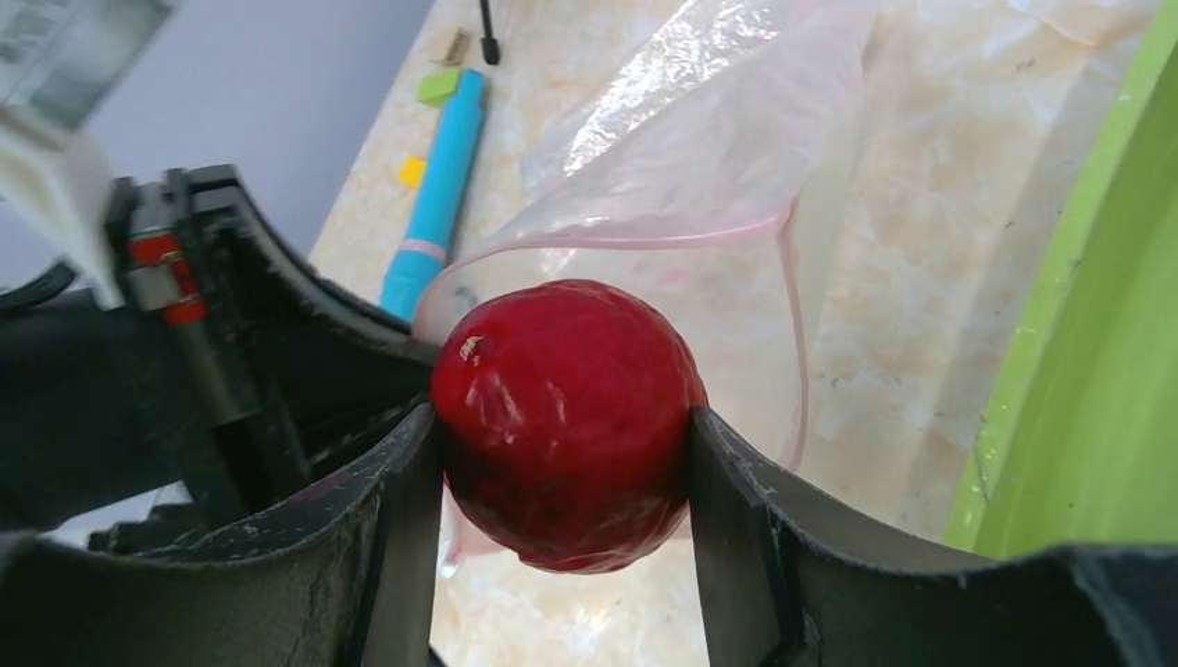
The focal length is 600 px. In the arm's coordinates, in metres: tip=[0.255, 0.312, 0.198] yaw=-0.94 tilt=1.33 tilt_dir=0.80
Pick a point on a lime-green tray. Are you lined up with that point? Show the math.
Lime-green tray: at (1068, 480)
Going straight down, the gripper lands at: (573, 420)
Offset right in the image ≈ 0.107 m
Offset up in the image ≈ 0.000 m
Image right, in the arm's axes = (cos(yaw), sin(yaw)) = (cos(-0.94), sin(-0.94)) = (0.590, -0.808)
Image up, in the arm's axes = (-sin(yaw), cos(yaw)) = (0.808, 0.590)
Move = offset right × image right + offset up × image up = 0.107 × (0.590, -0.808) + 0.000 × (0.808, 0.590) = (0.063, -0.086) m
Goal = tip + move = (0.255, 0.312) + (0.063, -0.086) = (0.318, 0.226) m
Distance to move = √(0.063² + (-0.086)²) = 0.107 m
Lined up (within 0.02 m)? 0.107 ≥ 0.02, so no
